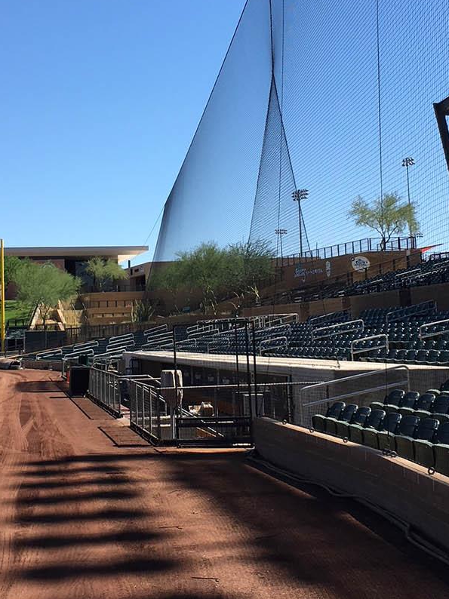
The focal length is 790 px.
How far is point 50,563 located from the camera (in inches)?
321

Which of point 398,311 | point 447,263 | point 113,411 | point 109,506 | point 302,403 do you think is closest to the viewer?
point 109,506

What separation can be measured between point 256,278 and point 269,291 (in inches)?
45.9

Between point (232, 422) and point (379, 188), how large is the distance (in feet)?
73.4

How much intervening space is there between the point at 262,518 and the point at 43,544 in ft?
8.17

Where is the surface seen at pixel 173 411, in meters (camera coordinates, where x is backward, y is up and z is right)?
(-17.13, -2.36, -1.10)

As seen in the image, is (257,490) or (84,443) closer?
(257,490)

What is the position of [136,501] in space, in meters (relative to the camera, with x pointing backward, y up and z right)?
(-10.82, -2.67, -1.17)

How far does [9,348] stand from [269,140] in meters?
30.6

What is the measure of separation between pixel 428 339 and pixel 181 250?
47084 mm

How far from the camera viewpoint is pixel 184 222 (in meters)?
62.8

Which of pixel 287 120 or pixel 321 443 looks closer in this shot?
pixel 321 443

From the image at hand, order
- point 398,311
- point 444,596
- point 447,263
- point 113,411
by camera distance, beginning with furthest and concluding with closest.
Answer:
1. point 447,263
2. point 398,311
3. point 113,411
4. point 444,596

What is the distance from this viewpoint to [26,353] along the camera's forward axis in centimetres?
5515

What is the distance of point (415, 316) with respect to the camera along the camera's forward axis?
26.0 metres

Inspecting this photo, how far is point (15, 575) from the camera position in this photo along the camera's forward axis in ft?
25.4

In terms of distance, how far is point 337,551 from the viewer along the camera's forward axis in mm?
7950

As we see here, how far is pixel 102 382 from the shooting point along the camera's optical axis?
1020 inches

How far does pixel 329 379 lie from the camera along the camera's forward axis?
15.0 meters

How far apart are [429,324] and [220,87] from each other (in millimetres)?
31276

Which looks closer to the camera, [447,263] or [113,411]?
[113,411]

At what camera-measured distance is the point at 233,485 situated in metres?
11.6

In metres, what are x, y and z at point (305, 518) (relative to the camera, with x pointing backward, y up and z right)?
(-9.28, -2.46, 0.91)
